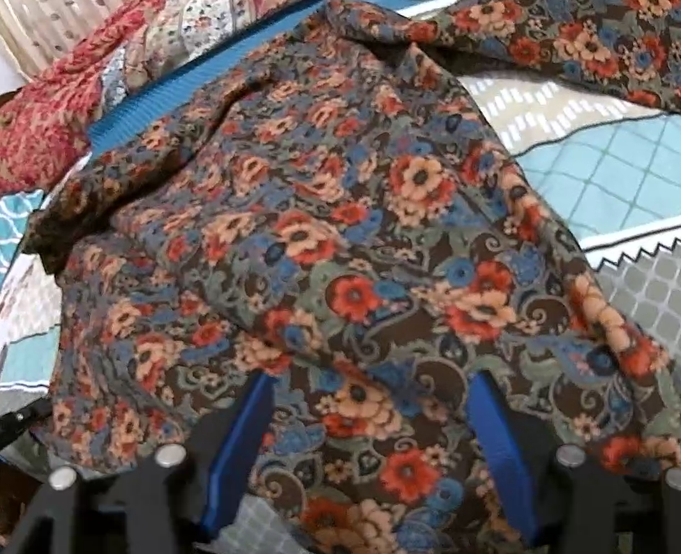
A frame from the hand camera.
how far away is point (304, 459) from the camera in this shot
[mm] Looking through the camera, point (304, 459) is about 150 mm away.
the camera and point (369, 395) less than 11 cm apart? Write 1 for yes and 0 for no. 0
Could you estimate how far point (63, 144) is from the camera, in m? From the viewpoint of this photo, point (63, 144) is 0.860 m away.
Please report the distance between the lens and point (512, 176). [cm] Point (512, 176) sits 17.8 cm from the camera.
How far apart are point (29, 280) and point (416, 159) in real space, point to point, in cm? Taking depth into account, point (29, 280) and point (416, 159) are 65.0 cm apart.
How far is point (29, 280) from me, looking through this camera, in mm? The depth of point (29, 280) is 514 mm.
